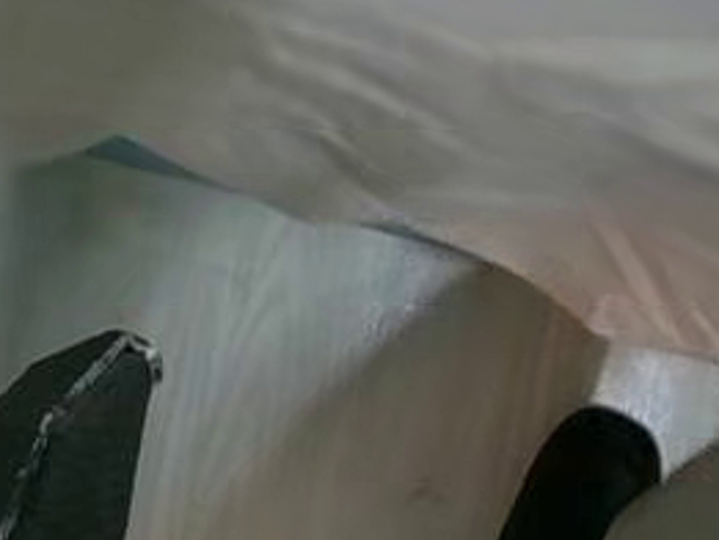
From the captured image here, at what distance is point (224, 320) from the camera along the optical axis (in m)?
0.61

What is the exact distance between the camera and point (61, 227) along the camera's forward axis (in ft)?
2.01

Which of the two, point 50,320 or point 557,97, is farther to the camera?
point 50,320

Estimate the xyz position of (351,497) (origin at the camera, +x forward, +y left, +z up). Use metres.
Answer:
(0.609, 0.004, -0.122)

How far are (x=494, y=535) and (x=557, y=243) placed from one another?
0.31m

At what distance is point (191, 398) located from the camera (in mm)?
612

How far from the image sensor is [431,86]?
25.4 cm

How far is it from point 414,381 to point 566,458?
93 millimetres

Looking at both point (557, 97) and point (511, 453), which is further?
point (511, 453)

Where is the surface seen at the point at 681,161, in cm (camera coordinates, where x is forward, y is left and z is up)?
(24.2, -7.0, 2.4)

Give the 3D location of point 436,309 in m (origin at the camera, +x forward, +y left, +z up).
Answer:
(0.611, -0.042, -0.021)

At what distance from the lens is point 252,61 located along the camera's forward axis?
0.28 meters

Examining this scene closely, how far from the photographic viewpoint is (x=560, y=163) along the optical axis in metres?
0.27

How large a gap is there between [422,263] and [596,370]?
110 millimetres

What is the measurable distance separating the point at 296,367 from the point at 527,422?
0.13 m

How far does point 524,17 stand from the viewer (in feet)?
0.68

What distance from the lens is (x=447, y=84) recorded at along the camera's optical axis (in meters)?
0.25

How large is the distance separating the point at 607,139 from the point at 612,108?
1.7 centimetres

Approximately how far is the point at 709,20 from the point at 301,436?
1.510 ft

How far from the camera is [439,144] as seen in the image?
28.7 cm
